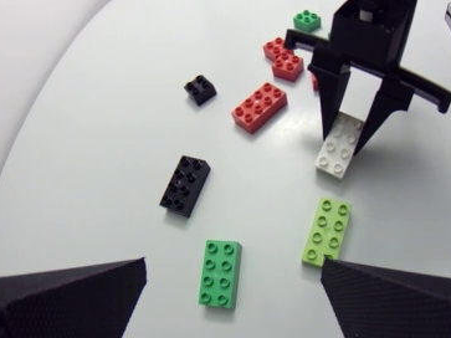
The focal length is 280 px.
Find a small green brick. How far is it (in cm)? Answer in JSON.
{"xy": [308, 21], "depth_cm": 35.7}
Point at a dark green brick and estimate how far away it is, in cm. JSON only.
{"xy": [220, 271], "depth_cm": 25.4}
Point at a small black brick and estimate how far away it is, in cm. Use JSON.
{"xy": [200, 88], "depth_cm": 35.1}
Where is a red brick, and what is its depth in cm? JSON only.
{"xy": [259, 105], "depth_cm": 31.1}
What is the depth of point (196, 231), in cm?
29.7
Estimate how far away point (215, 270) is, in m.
0.255
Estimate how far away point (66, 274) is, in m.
0.068
